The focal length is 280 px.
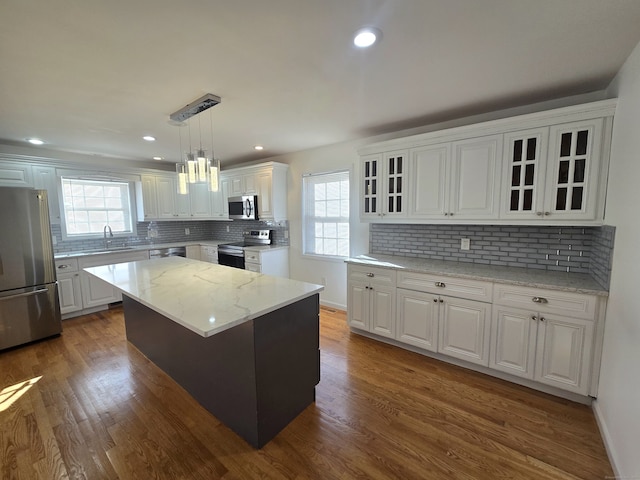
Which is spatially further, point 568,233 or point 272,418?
point 568,233

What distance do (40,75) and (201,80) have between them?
103cm

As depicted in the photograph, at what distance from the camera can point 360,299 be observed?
3057 mm

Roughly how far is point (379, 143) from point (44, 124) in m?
3.48

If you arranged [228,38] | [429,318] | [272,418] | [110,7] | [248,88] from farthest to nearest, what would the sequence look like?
1. [429,318]
2. [248,88]
3. [272,418]
4. [228,38]
5. [110,7]

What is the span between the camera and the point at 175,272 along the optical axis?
264 centimetres

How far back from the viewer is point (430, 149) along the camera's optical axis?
2.72 m

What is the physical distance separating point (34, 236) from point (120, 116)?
1766 mm

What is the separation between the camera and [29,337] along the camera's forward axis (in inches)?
121

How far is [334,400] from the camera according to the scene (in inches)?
83.5

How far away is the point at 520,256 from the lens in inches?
101

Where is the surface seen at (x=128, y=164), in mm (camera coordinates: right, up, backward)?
(-3277, 1292, -4730)

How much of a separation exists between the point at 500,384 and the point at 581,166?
5.98 ft

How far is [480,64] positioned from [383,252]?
212 centimetres

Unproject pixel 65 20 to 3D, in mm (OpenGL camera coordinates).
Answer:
(-1229, 1060, -1335)

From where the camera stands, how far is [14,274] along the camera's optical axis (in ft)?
9.80

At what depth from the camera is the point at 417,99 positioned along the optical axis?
2.33 metres

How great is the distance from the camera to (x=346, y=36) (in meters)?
1.49

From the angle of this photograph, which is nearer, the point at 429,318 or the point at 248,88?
the point at 248,88

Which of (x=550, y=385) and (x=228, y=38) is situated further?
(x=550, y=385)

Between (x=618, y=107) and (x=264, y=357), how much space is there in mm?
2856

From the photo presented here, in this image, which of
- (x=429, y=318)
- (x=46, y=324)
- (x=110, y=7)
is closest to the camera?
(x=110, y=7)

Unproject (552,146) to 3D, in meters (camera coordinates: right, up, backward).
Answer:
(1.81, 0.73, -2.15)
